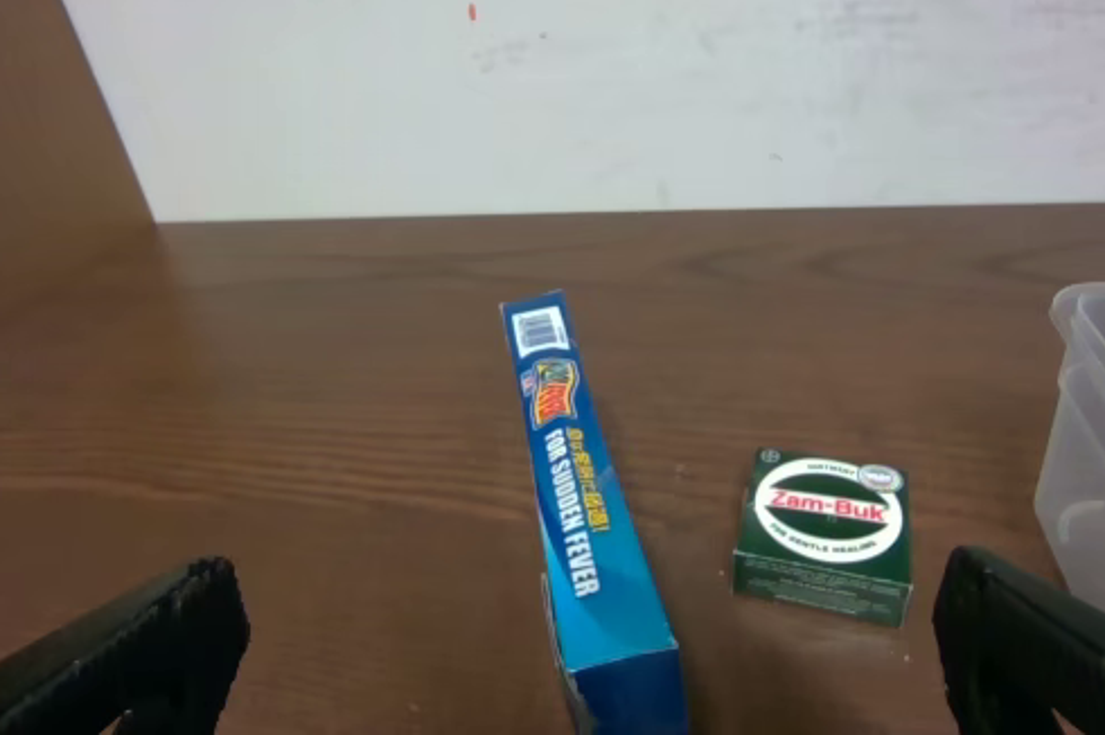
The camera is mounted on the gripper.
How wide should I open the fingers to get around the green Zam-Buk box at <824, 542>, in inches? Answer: Approximately 2.4 inches.
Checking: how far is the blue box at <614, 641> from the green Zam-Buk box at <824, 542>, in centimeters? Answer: approx 14.2 centimeters
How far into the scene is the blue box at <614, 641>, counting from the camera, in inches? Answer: Roughly 6.2 inches from the viewpoint.
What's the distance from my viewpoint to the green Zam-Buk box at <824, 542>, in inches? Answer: I'd estimate 10.7 inches.
